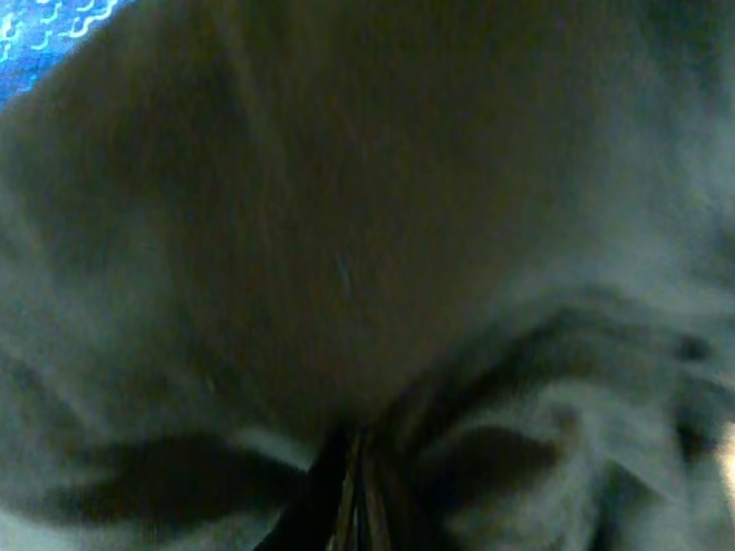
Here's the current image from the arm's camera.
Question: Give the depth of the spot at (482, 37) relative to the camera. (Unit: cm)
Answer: 11

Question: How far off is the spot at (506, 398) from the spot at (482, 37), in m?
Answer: 0.09

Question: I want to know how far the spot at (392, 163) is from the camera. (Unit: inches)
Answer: 5

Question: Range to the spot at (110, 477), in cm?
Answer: 13

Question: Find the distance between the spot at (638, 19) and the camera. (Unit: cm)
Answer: 12

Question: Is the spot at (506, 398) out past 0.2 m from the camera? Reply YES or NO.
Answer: NO.

